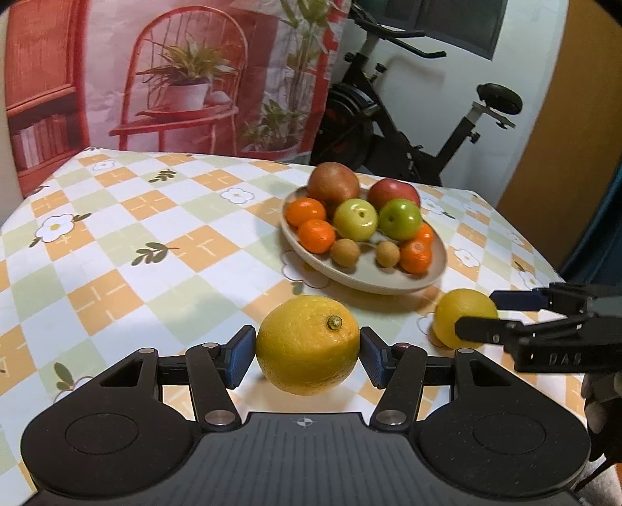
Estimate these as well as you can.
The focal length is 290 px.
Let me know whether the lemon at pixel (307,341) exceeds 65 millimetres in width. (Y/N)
N

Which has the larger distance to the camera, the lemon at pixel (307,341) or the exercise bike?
The exercise bike

